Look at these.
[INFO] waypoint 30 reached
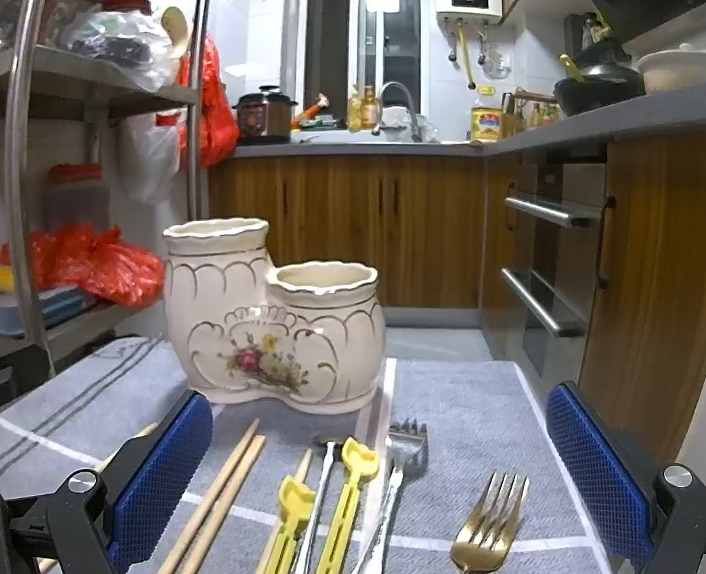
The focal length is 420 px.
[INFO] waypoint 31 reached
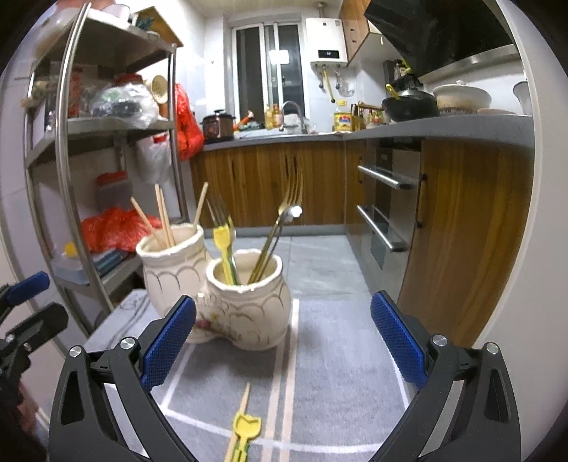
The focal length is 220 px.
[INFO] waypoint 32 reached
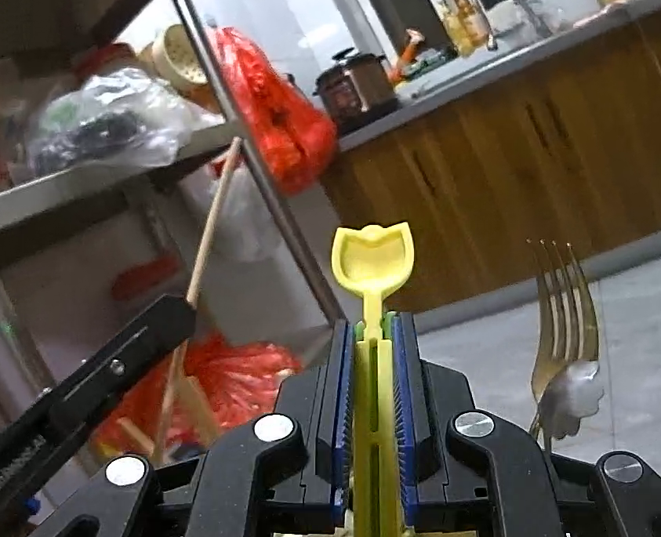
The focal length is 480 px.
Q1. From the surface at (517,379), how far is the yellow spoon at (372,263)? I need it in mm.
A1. 1256 mm.

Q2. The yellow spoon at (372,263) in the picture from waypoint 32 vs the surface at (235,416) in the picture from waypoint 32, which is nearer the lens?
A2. The yellow spoon at (372,263) in the picture from waypoint 32.

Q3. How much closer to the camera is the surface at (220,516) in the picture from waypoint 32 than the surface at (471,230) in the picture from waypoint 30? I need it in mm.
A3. 1612 mm.

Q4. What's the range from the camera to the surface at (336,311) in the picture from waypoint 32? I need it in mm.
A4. 932 mm.

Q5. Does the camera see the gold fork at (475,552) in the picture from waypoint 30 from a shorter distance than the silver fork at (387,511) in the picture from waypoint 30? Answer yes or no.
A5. Yes.

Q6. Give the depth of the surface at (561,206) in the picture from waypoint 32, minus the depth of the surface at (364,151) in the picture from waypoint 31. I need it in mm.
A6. 371 mm.

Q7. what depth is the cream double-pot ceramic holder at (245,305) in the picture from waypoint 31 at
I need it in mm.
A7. 199 mm.

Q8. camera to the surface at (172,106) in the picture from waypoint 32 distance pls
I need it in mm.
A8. 680 mm.

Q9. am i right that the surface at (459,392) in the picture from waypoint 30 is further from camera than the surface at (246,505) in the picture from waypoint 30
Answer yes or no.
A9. Yes.

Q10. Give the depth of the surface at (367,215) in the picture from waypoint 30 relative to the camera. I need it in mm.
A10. 1716 mm.

